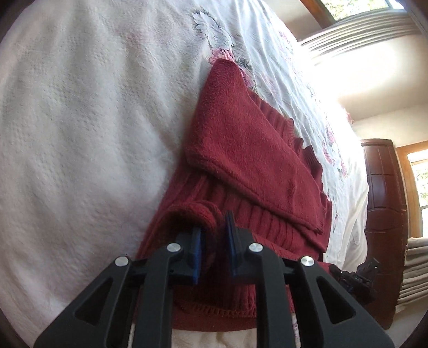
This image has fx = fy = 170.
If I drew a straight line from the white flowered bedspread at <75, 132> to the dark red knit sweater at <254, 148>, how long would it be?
About 20.5 centimetres.
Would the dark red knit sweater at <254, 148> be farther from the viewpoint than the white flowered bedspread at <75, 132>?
Yes.
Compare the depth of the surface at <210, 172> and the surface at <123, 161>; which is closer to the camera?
The surface at <123, 161>.
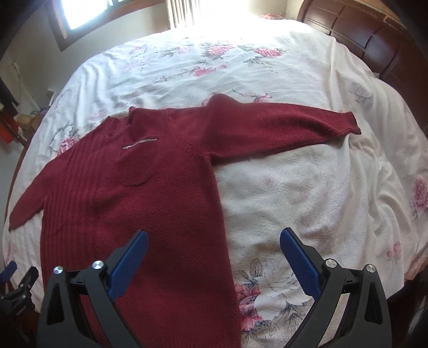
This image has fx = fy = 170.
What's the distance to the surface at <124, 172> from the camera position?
About 29.3 centimetres.
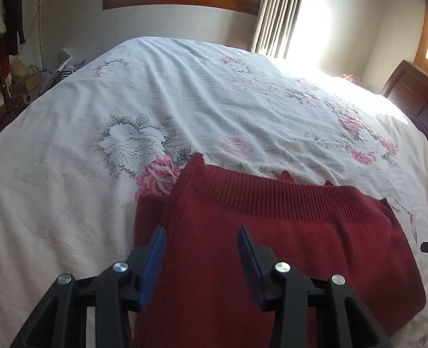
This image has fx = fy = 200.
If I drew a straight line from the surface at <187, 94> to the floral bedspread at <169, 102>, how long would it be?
About 9.0 centimetres.
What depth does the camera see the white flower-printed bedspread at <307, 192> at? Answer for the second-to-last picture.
About 24.7 centimetres.
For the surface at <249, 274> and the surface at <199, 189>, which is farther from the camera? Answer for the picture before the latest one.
The surface at <199, 189>.
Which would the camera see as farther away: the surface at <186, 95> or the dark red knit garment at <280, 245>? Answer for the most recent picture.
The surface at <186, 95>.
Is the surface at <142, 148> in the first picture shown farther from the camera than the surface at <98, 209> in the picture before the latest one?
No.
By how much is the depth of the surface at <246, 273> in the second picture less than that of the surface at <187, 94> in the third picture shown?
31.9 centimetres.
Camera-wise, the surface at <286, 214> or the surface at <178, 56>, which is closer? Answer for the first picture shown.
The surface at <178, 56>.
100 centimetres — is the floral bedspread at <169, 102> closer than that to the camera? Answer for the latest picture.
Yes.
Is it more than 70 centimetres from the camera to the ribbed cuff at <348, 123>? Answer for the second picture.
No.
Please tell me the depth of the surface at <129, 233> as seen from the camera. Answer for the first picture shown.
About 11.5 centimetres.
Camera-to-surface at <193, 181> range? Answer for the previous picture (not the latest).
About 27.1 centimetres.
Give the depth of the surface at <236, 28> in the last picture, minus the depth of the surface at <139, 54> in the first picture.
121.7 centimetres.
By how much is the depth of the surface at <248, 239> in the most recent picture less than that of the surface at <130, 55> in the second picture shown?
58.4 centimetres.
